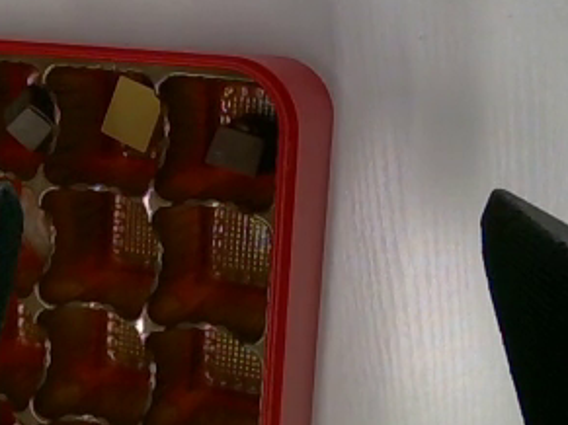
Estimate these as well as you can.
The depth of point (x=383, y=186) is 28.1 cm.
A straight line from point (x=467, y=213) to the red gridded box near (x=299, y=231) would be 6.5 cm long.
The z-distance from the camera to the red gridded box near (x=299, y=231) is 25.0 cm.
From where the picture was taken, point (x=63, y=20) is about 30.3 cm away.
The camera is separated from point (x=202, y=82) by 27.6 cm.
Along the camera's viewing axis, point (x=323, y=182) is 27.5 cm out.
